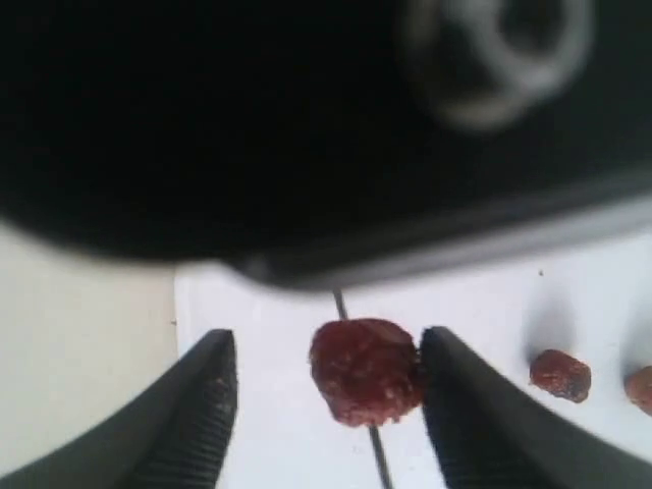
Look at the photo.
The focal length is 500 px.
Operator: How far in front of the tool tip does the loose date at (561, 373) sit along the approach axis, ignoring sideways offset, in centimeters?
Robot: About 10.0 centimeters along the axis.
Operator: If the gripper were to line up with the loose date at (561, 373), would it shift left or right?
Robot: The answer is right.
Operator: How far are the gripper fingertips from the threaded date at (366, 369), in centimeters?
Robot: 0.9 centimeters.
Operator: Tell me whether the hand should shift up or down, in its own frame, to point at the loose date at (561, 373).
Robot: Go down.
